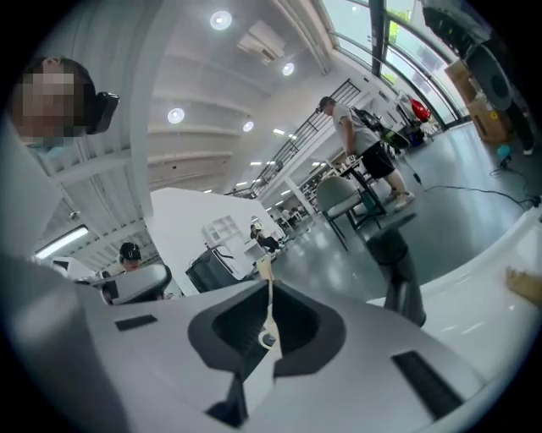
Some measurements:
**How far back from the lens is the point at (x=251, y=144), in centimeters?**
The camera is 689.0 cm from the point at (x=251, y=144).

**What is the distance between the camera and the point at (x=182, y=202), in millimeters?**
3395 mm or so.

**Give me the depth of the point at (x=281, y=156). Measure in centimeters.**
Roughly 692.9 cm from the viewpoint.

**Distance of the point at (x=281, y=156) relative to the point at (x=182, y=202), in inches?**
I'd say 224.3 in.

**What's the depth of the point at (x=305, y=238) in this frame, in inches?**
Somewhere near 120.9 in.

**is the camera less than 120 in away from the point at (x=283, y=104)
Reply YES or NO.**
NO

